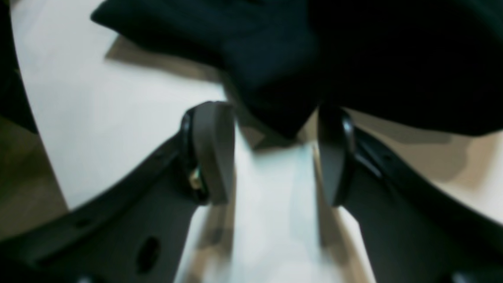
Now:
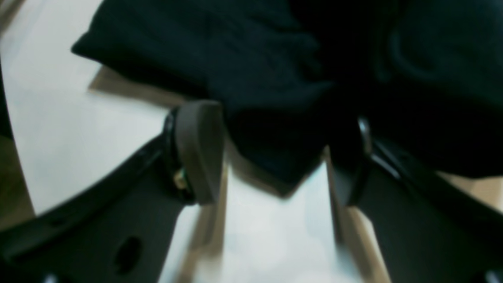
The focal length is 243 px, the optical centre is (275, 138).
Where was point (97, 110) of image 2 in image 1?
[119, 79]
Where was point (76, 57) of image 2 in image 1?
[95, 25]
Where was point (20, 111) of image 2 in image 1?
[42, 80]
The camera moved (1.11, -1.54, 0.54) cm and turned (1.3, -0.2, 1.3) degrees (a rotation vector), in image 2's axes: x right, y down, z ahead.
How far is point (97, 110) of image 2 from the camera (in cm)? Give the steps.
Same point in image 1: (119, 79)
Lens distortion: small
Without the rotation = (119, 79) rotated by (-1.3, 0.2, -1.3) degrees = (120, 88)
Disparity in x = 120 − 97 = 23 px
Pixels from centre = 120 − 275 = -155 px
Depth = (focal length × move right − pixels from centre × move ahead) ÷ disparity = (243 × 1.11 − (-155) × 0.54) ÷ 23 = (269.73 − (-83.7)) ÷ 23 = 353.43 ÷ 23 = 15.4 cm
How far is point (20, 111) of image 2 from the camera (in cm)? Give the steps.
Same point in image 1: (42, 80)
Lens distortion: small
Without the rotation = (42, 80) rotated by (-1.3, 0.2, -1.3) degrees = (44, 91)
Disparity in x = 44 − 20 = 24 px
Pixels from centre = 44 − 275 = -231 px
Depth = (focal length × move right − pixels from centre × move ahead) ÷ disparity = (243 × 1.11 − (-231) × 0.54) ÷ 24 = (269.73 − (-124.74)) ÷ 24 = 394.47 ÷ 24 = 16.4 cm
